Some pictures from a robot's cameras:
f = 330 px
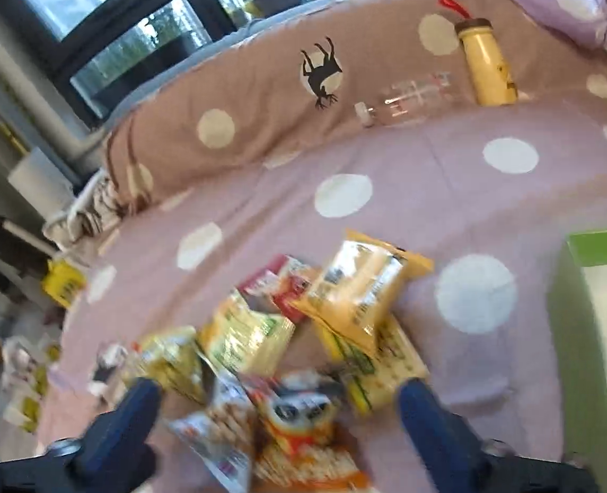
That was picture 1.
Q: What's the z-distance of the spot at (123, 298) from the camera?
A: About 16.1 inches.
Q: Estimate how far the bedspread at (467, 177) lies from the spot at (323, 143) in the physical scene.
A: About 9.7 inches.
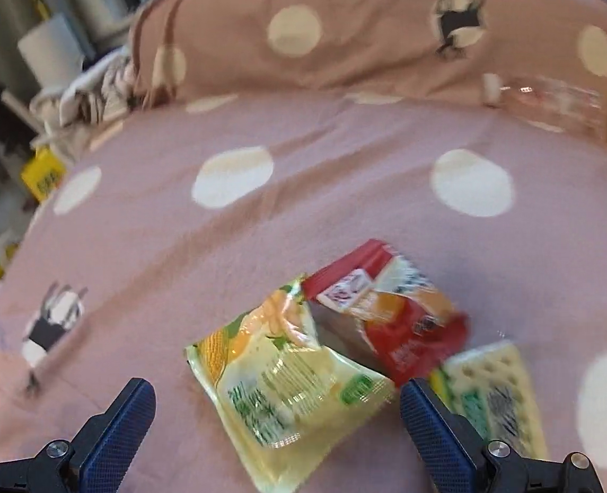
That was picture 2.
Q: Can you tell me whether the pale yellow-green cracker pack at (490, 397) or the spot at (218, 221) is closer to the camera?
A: The pale yellow-green cracker pack at (490, 397).
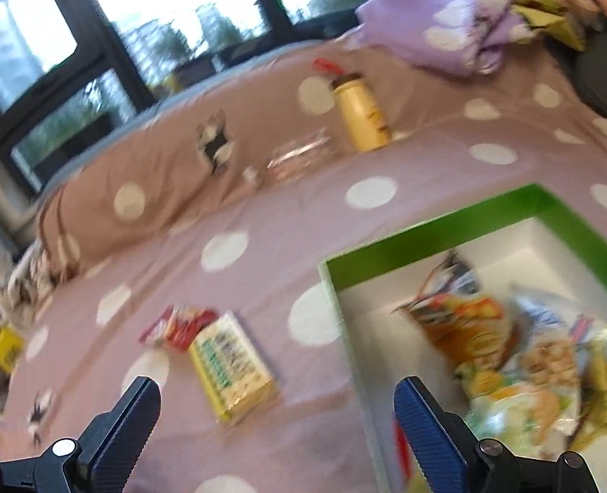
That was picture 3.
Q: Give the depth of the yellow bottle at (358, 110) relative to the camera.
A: About 20.5 inches.
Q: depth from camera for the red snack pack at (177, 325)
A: About 12.5 inches.
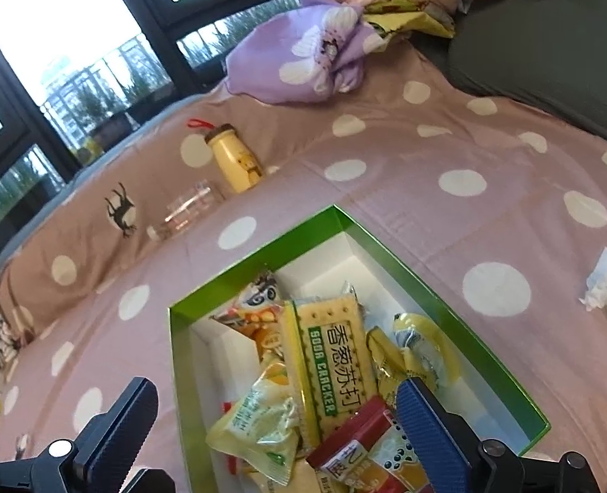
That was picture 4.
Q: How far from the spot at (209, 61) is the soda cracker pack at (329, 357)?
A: About 53.2 inches.
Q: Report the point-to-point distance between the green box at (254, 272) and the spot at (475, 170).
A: About 13.7 inches.
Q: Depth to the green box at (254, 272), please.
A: About 13.2 inches.
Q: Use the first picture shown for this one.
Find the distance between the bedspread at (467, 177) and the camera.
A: About 12.5 inches.
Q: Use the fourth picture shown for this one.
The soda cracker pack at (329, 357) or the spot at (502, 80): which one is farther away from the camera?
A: The spot at (502, 80).
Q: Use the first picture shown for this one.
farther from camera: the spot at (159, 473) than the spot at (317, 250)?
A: Nope.
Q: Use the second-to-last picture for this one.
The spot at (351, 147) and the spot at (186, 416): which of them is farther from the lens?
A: The spot at (351, 147).
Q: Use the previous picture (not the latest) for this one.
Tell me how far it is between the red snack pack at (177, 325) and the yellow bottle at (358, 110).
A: About 17.2 inches.
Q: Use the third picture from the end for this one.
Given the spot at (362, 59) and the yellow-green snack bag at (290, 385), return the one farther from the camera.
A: The spot at (362, 59).
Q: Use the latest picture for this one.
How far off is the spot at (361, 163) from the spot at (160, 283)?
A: About 15.2 inches.
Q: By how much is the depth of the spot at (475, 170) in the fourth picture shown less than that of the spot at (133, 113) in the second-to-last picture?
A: 26.3 inches.
